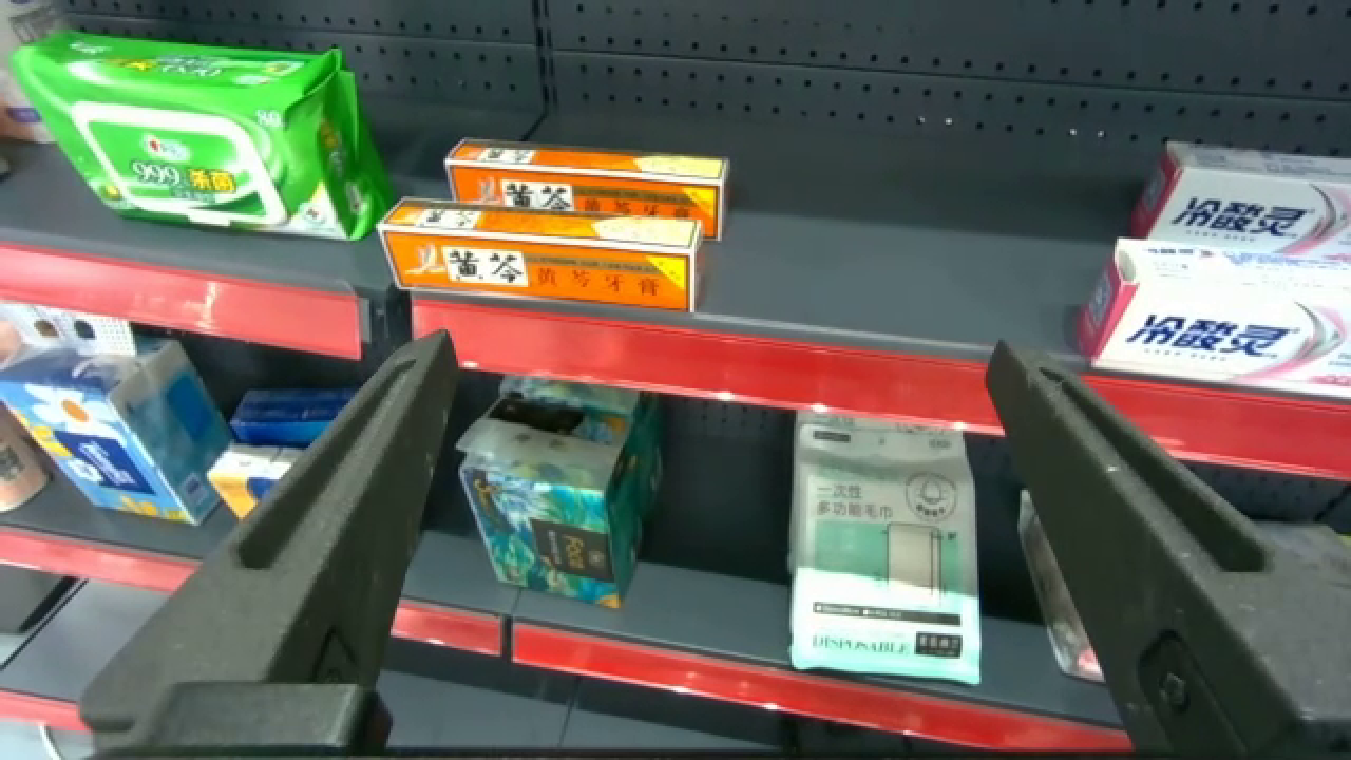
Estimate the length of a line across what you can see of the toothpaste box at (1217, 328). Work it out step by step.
Actual span ~ 6.6 cm
Endpoints: (1212, 380), (1225, 250)
Apparent span = sqrt((1225 - 1212)**2 + (380 - 250)**2) = 131 px
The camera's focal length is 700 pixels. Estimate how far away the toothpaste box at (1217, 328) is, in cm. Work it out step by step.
Distance from the camera = focal length * actual span / apparent span = 700 * 6.6 / 131 = 35.3 cm
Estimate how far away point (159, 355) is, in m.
0.69
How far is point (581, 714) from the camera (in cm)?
95.4
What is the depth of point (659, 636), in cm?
65.8
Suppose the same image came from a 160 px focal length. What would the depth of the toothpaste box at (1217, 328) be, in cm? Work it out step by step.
Distance from the camera = focal length * actual span / apparent span = 160 * 6.6 / 131 = 8.1 cm
